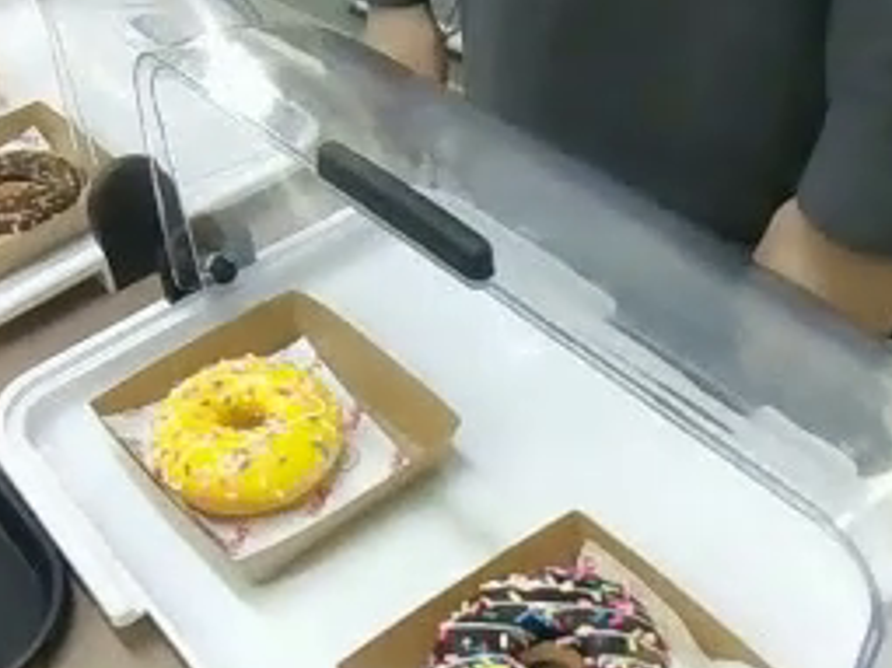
(1) If paint floods the photo upward from the bottom, does the yellow donut at 250,435 stay clear of it longer than the chocolate donut at 8,190?
Solution: No
(2) Should a centred tool travel towards or away from the left side of the frame to grab the chocolate donut at 8,190?
Solution: Towards
(3) Suppose wrapping paper unrolled sideways across the frame reached the yellow donut at 250,435 first and the chocolate donut at 8,190 second. Which edge, right or left, did it start at?
Solution: Right
